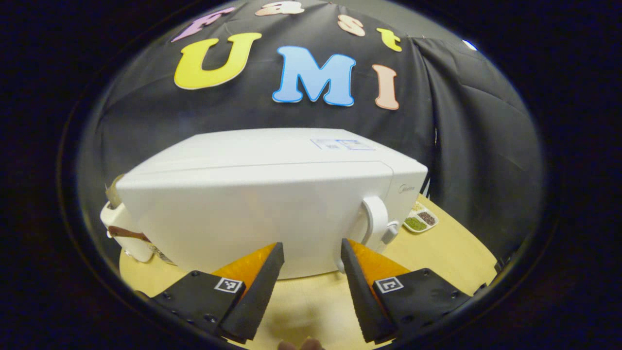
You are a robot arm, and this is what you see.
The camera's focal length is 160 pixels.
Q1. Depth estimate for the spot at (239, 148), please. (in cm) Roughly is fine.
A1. About 19 centimeters.

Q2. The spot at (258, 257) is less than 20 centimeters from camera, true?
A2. Yes.

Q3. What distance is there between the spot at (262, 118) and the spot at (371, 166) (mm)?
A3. About 519 millimeters.

